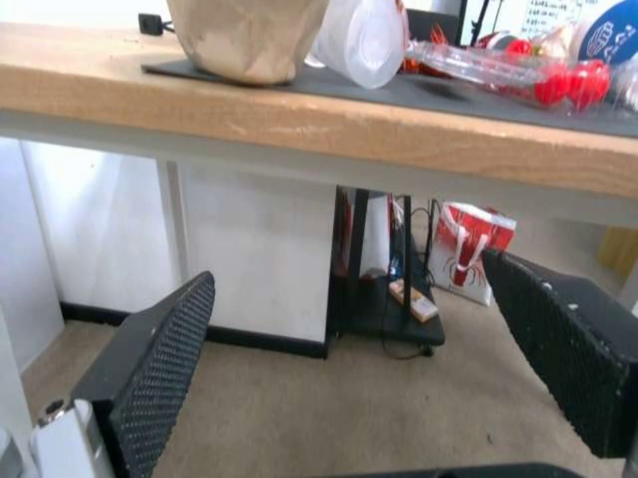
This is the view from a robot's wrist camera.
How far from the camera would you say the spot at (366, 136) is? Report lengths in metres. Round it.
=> It's 0.18 m away.
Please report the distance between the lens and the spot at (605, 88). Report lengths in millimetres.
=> Maybe 249 mm.
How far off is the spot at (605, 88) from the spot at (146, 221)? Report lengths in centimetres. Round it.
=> Close to 100 cm.
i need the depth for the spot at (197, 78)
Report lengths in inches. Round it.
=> It's about 8 in away.
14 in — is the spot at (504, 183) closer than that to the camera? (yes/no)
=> Yes.
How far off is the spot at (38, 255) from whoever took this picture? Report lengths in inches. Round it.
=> Close to 37 in.
